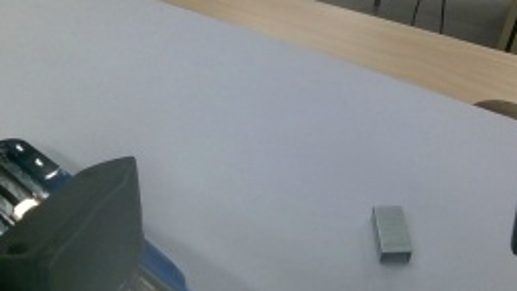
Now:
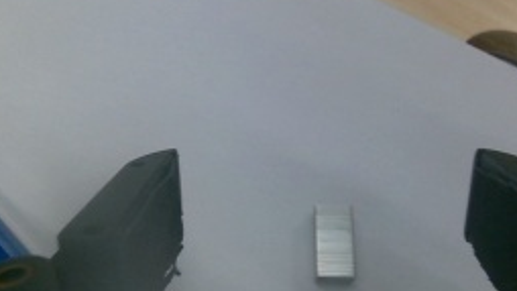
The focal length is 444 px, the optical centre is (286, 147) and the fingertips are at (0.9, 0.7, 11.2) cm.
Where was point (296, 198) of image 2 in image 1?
[350, 201]
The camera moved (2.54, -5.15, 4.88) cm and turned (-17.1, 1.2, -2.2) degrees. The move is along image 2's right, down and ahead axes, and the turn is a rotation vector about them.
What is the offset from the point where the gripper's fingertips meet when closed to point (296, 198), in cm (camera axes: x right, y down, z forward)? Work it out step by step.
Same point in image 1: (350, 201)
Lens distortion: small
With the camera's turn undone = (350, 201) rotated by (17.1, -1.2, 2.2) degrees = (341, 70)
Parallax in y = 70 - 198 = -128 px
Pixels from centre = 70 - 147 = -77 px
Depth = (focal length * move down - pixels from centre * move ahead) / parallax = (444 * (-5.15) - (-77) * 4.88) / (-128) = (-2286.6 - (-375.76)) / (-128) = -1910.84 / (-128) = 14.9 cm
Right of the camera = (x - centre x) * depth / focal length = (296 - 286) * 14.9 / 444 = 0.3 cm
Down from the camera = (y - centre y) * depth / focal length = (198 - 147) * 14.9 / 444 = 1.7 cm
From the fingertips = (right, down, depth) - fingertips = (0.3, 1.7, 14.9) - (0.9, 0.7, 11.2) = (-0.6, 1.0, 3.7) cm
If I closed now, would that point be between the fingertips? no
